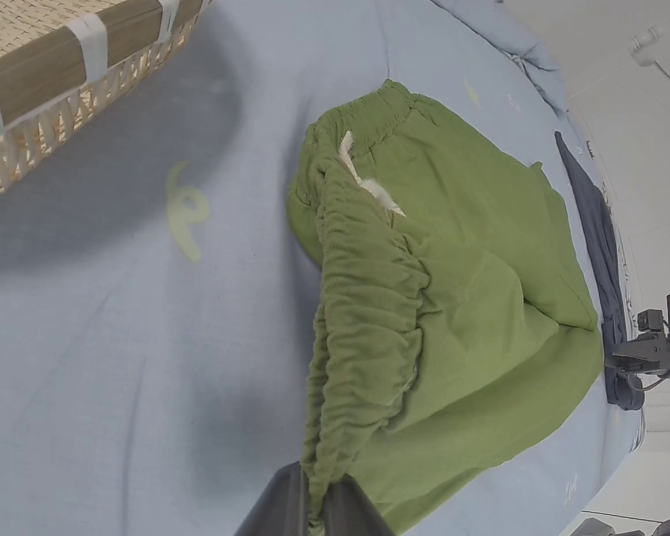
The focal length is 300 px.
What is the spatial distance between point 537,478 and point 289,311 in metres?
0.315

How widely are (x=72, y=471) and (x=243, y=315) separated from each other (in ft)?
0.340

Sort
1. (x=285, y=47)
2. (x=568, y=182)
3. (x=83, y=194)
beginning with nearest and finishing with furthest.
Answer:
(x=83, y=194), (x=285, y=47), (x=568, y=182)

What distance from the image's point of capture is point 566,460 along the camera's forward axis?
272mm

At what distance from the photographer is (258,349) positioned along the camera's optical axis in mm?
133

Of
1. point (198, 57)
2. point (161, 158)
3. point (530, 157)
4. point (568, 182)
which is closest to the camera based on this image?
point (161, 158)

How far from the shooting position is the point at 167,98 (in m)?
0.147

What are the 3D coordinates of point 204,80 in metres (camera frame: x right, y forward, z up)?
(-0.078, 0.163, 0.119)

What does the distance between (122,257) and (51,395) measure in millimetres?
67

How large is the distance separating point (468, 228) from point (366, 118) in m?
0.106

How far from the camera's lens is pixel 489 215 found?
222 millimetres

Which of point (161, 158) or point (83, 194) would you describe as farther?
point (161, 158)

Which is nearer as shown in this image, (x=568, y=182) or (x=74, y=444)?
(x=74, y=444)

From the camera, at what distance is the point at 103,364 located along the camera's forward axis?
9.7 centimetres

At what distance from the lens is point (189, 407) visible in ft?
0.357

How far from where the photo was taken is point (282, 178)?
0.169m

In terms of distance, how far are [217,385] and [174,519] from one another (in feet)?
0.211

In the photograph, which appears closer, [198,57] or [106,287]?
[106,287]

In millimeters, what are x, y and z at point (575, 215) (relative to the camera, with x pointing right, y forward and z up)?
(476, 506, 121)

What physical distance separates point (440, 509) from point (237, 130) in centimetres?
27.6

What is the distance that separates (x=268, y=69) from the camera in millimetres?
192

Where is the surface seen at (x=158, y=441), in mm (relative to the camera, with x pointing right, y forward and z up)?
(-74, 97, -70)

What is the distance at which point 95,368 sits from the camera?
0.094 meters
